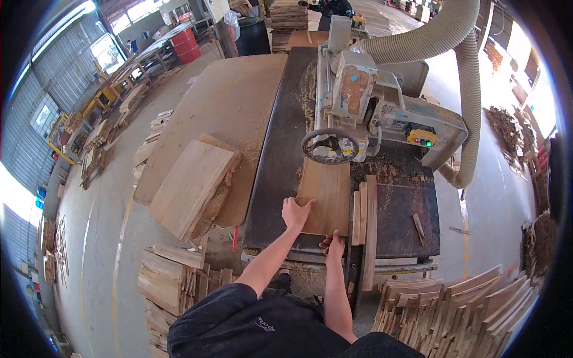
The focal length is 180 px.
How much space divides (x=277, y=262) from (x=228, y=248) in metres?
1.15

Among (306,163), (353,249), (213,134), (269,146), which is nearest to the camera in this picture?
(353,249)

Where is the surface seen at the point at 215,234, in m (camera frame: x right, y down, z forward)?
(-0.610, 0.495, 1.531)

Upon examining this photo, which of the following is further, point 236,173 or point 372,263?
point 236,173

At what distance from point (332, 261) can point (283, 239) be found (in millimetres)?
181

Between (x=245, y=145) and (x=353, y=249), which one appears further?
(x=245, y=145)

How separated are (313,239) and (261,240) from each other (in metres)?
0.21

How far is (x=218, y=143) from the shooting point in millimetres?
916

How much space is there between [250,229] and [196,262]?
2.364 feet

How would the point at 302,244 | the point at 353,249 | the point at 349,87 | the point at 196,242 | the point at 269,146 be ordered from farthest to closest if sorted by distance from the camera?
1. the point at 196,242
2. the point at 269,146
3. the point at 302,244
4. the point at 353,249
5. the point at 349,87

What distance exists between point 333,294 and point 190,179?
0.76 m

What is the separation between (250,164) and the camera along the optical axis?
86.6 centimetres

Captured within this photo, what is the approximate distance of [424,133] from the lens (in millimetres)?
611

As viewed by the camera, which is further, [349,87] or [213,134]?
[213,134]

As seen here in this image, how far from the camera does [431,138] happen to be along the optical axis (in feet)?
2.03

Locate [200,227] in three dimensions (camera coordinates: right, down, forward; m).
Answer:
(-0.358, 0.207, 0.719)

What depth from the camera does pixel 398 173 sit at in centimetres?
75.6

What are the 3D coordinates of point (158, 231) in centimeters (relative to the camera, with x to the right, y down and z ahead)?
(-133.4, 55.8, 157.5)

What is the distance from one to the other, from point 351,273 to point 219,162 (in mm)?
742

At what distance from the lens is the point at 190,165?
0.83m

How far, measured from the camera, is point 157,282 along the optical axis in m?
1.00

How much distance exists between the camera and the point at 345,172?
0.75 metres

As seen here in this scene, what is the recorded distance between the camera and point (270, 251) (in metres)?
0.49
